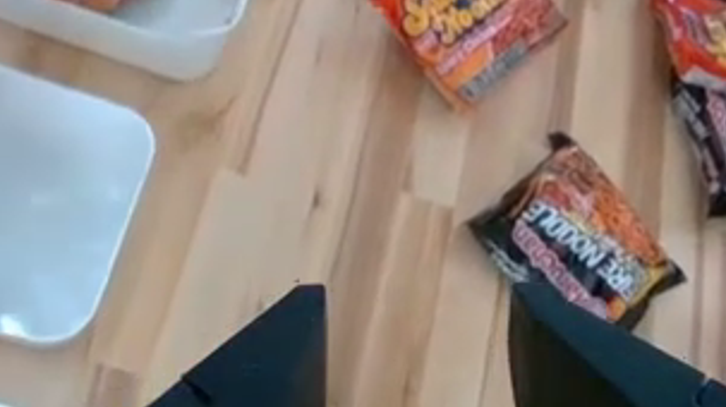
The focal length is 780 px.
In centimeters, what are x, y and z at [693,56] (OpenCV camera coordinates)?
(27.5, -12.3, 64.9)

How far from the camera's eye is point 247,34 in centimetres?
58.4

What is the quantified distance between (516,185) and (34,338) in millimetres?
354

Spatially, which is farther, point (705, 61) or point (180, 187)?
point (705, 61)

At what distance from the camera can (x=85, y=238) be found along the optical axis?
486mm

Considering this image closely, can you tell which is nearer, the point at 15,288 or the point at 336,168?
the point at 15,288

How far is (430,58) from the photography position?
0.585 meters

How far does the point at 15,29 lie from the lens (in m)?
0.525

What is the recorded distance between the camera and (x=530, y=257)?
1.861 ft

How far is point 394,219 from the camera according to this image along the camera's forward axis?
0.568 metres

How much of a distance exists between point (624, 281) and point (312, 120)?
0.256 metres

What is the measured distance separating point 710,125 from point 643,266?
0.154m

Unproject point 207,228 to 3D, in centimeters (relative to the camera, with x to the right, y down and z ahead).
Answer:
(-10.5, 1.7, 52.0)

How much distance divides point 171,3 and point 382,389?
315mm

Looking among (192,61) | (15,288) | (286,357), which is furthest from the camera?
(192,61)

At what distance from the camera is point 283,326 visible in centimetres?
9.0

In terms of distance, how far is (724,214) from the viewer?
65.0 centimetres

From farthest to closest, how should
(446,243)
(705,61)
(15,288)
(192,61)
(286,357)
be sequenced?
(705,61)
(446,243)
(192,61)
(15,288)
(286,357)

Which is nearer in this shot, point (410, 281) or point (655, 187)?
point (410, 281)

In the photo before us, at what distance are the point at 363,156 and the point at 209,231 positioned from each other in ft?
0.424

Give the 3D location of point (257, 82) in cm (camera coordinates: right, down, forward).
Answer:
(-7.8, -9.0, 57.1)

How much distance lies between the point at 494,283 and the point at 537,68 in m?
0.201

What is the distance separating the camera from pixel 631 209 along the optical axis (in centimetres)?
59.4
